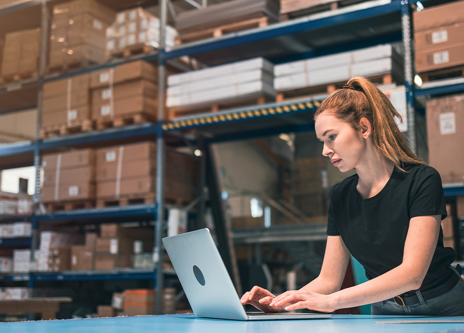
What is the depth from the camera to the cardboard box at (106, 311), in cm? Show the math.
Edges: (97, 311), (115, 310)
True span across the line of sight ≈ 24.6 cm
Span in the image = √((115 − 97)² + (311 − 310)²) = 18 px
Focal length ≈ 480 px
Distance from the camera = focal length × true span / span in the image = 480 × 24.6 / 18 = 656.0 cm
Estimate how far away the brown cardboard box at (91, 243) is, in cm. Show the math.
Edges: (92, 232), (90, 251)
True span across the line of sight ≈ 25.4 cm
Span in the image = √((92 − 90)² + (251 − 232)²) = 19 px
Distance from the camera = focal length × true span / span in the image = 480 × 25.4 / 19 = 641.7 cm
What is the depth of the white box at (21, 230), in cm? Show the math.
Edges: (13, 229), (31, 229)
True span across the line of sight ≈ 27.3 cm
Span in the image = 31 − 13 = 18 px
Distance from the camera = focal length × true span / span in the image = 480 × 27.3 / 18 = 728.0 cm
